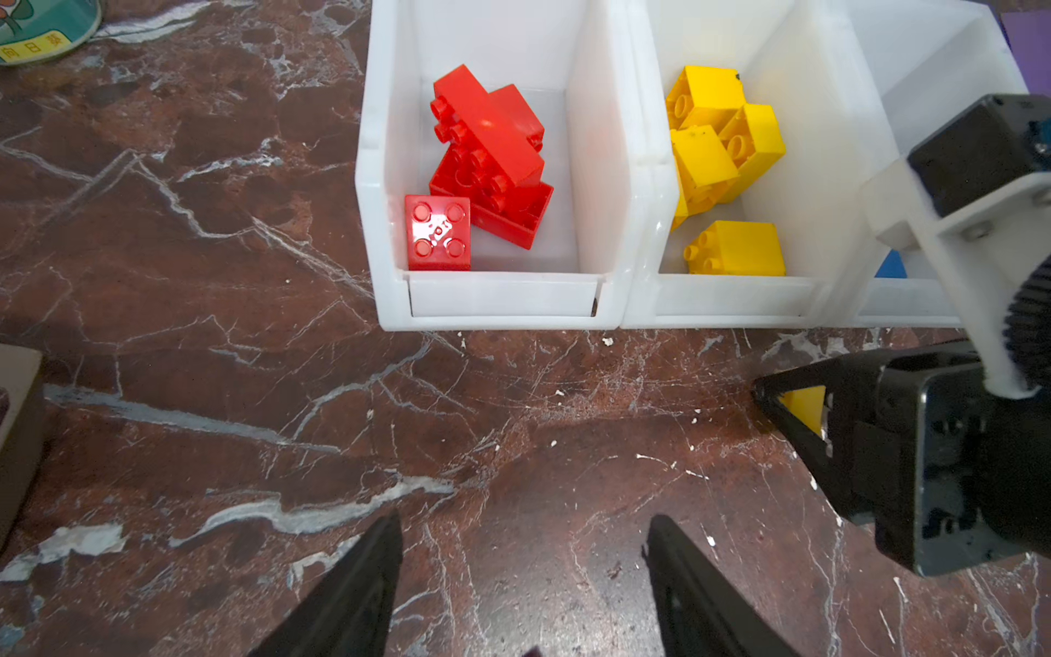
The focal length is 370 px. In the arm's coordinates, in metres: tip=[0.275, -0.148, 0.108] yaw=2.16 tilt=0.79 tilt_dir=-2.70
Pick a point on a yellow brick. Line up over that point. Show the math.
Yellow brick: at (739, 247)
Going straight down, the gripper lands at: (491, 497)
Offset right in the image ≈ 0.136 m
Offset up in the image ≈ 0.123 m
Image right, in the arm's axes = (cos(yaw), sin(yaw)) = (cos(2.16), sin(2.16)) = (-0.556, 0.831)
Image up, in the arm's axes = (-sin(yaw), cos(yaw)) = (-0.831, -0.556)
Move = offset right × image right + offset up × image up = 0.136 × (-0.556, 0.831) + 0.123 × (-0.831, -0.556) = (-0.178, 0.045) m
Target = tip + move = (0.275, -0.148) + (-0.178, 0.045) = (0.097, -0.103) m
Length of the move = √((-0.178)² + 0.045²) = 0.184 m
Lined up before moving (within 0.02 m)? 0.184 ≥ 0.02, so no
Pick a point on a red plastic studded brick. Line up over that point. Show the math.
Red plastic studded brick: at (436, 215)
Going straight down, the gripper lands at: (491, 497)
Offset right in the image ≈ -0.033 m
Offset up in the image ≈ 0.125 m
Image right, in the arm's axes = (cos(yaw), sin(yaw)) = (cos(2.16), sin(2.16)) = (-0.556, 0.831)
Image up, in the arm's axes = (-sin(yaw), cos(yaw)) = (-0.831, -0.556)
Move = offset right × image right + offset up × image up = -0.033 × (-0.556, 0.831) + 0.125 × (-0.831, -0.556) = (-0.086, -0.097) m
Target = tip + move = (0.275, -0.148) + (-0.086, -0.097) = (0.189, -0.245) m
Length of the move = √((-0.086)² + (-0.097)²) = 0.130 m
Lined up before moving (within 0.02 m)? 0.130 ≥ 0.02, so no
